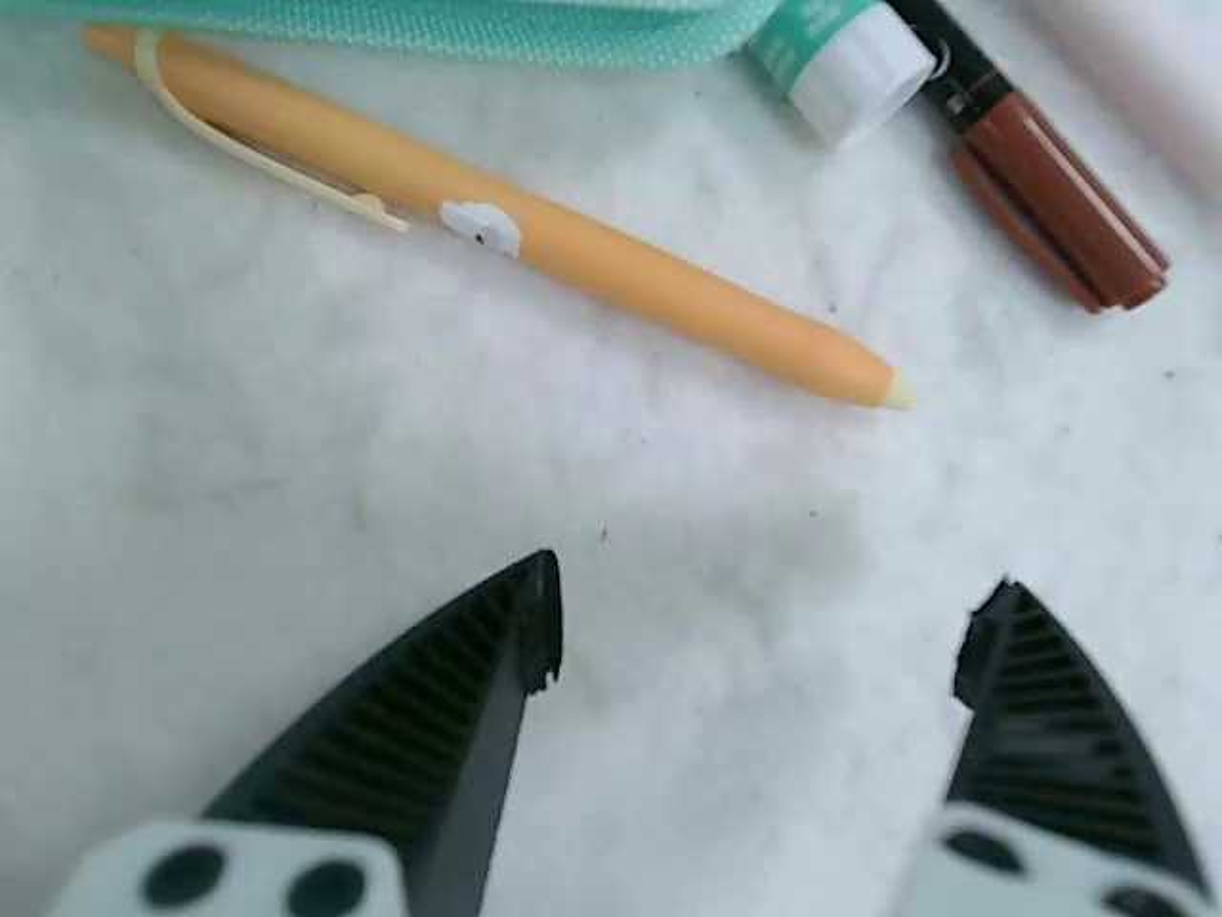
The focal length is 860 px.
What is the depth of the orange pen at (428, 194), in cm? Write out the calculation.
True span ≈ 14.7 cm
Endpoints: (87, 41), (906, 408)
Span in the image = √((906 - 87)² + (408 - 41)²) = 897 px
Distance from the camera = focal length × true span / span in the image = 860 × 14.7 / 897 = 14.1 cm
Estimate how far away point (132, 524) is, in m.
0.14
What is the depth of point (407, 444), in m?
0.14
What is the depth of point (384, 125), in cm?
14.6
